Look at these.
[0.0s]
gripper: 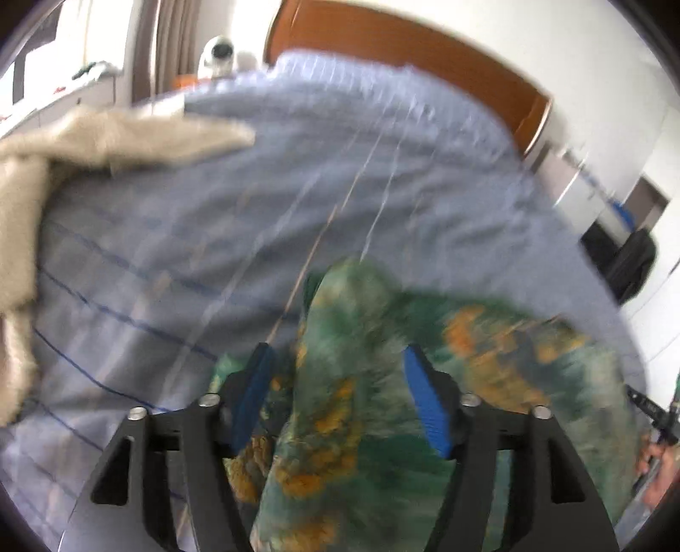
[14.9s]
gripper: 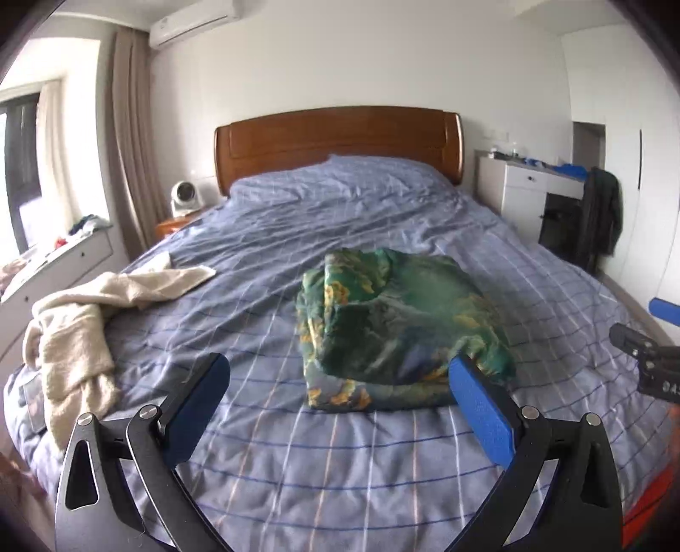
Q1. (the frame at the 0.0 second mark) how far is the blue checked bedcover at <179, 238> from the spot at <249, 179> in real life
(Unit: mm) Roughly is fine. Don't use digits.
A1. One hundred twenty millimetres

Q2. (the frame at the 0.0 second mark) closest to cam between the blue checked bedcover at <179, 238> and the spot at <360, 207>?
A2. The blue checked bedcover at <179, 238>

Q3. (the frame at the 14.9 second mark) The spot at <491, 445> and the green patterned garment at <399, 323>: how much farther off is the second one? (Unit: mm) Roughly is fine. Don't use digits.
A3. One hundred ninety-three millimetres

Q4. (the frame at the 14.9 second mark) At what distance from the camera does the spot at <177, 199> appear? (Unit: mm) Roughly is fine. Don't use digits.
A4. One thousand six hundred fifty-one millimetres

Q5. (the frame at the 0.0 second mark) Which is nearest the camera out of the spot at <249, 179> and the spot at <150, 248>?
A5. The spot at <150, 248>

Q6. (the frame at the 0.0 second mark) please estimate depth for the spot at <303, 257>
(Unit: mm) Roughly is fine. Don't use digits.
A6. Two hundred twenty-seven millimetres

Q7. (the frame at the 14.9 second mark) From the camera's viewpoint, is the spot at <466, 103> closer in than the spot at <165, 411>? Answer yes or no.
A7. No

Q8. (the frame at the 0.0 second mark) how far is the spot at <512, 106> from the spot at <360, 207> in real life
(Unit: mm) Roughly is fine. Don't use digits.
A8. One thousand six hundred twenty-seven millimetres

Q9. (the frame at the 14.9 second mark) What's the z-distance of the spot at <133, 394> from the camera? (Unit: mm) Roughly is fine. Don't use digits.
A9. Two hundred eighty-five millimetres

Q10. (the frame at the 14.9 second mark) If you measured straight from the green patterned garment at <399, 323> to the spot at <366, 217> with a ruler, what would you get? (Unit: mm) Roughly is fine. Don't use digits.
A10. Eight hundred twenty-six millimetres

